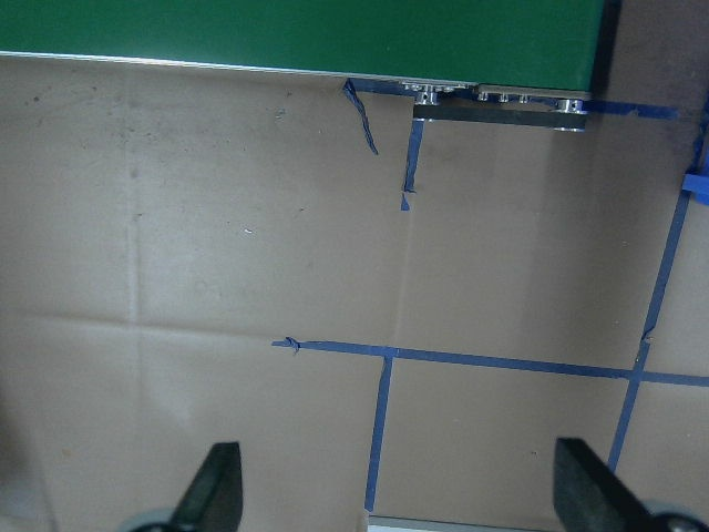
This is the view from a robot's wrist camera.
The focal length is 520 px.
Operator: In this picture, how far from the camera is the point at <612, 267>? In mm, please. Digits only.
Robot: 468
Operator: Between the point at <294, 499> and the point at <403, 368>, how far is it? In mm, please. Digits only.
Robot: 192
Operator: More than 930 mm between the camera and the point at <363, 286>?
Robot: No.
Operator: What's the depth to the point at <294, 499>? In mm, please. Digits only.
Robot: 550
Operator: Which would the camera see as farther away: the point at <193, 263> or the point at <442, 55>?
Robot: point at <193, 263>
